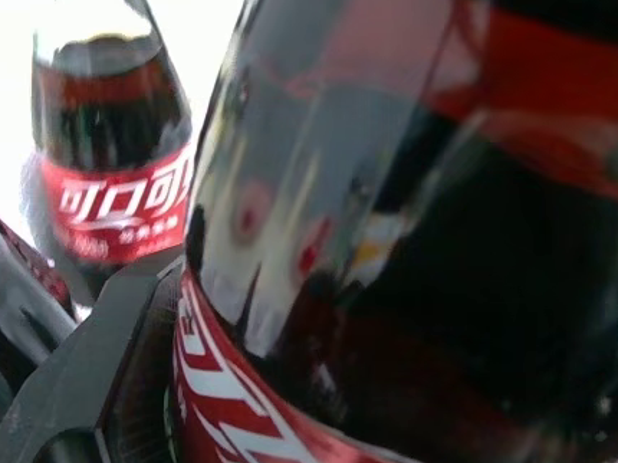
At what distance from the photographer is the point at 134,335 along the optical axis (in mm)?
67

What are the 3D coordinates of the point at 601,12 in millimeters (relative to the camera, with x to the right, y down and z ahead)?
(20, -15, 39)

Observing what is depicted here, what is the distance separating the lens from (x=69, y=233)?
0.185m

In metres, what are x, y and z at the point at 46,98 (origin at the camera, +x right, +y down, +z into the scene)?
(-0.077, -0.039, 0.164)

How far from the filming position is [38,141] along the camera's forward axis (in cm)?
17.2

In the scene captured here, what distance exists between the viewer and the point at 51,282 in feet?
0.438

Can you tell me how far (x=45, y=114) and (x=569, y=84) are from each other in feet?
0.526

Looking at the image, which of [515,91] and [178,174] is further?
[178,174]

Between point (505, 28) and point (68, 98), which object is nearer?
point (505, 28)

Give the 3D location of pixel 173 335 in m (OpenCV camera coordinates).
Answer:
(-0.017, 0.013, 0.073)

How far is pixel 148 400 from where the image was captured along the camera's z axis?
0.216 feet

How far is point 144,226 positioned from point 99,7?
7.0cm

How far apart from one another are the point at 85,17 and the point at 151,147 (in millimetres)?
42

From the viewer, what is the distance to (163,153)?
18.3 cm

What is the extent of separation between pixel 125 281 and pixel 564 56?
0.061 meters

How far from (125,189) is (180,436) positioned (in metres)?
0.127

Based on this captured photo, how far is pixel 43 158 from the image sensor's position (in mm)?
174

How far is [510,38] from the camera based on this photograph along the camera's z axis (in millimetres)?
40

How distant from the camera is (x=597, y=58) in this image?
0.040 metres

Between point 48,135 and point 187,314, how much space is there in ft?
0.434

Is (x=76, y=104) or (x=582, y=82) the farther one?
(x=76, y=104)
